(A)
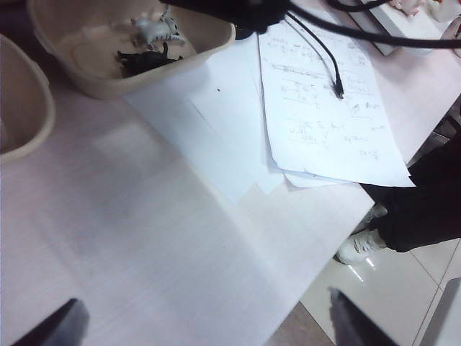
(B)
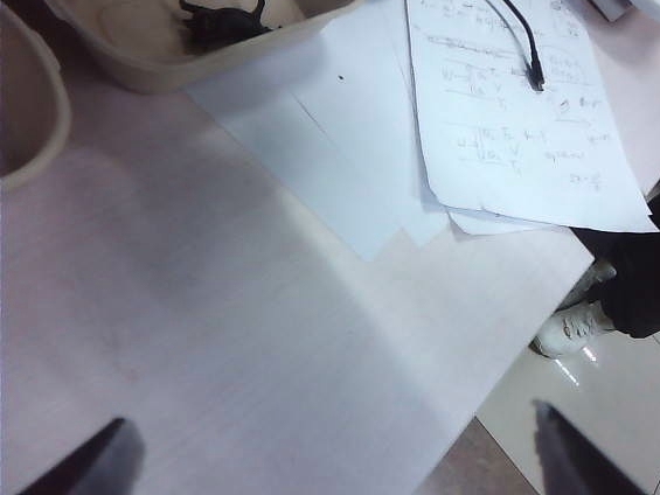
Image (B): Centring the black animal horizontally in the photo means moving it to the right.
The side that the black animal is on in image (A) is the left.
